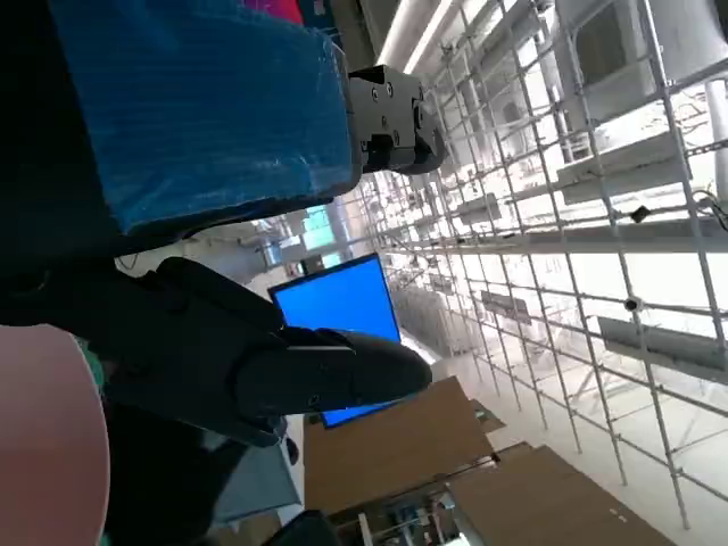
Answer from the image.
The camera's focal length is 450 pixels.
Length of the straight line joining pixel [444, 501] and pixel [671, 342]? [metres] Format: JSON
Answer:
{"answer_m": 2.151}
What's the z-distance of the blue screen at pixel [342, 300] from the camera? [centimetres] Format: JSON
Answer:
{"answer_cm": 143.1}
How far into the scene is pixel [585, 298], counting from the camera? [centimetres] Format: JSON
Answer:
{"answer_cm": 380.0}
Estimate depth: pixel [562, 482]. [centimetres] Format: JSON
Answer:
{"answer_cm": 340.0}
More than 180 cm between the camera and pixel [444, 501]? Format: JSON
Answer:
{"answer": true}
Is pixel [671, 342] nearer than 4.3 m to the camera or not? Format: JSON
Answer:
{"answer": true}
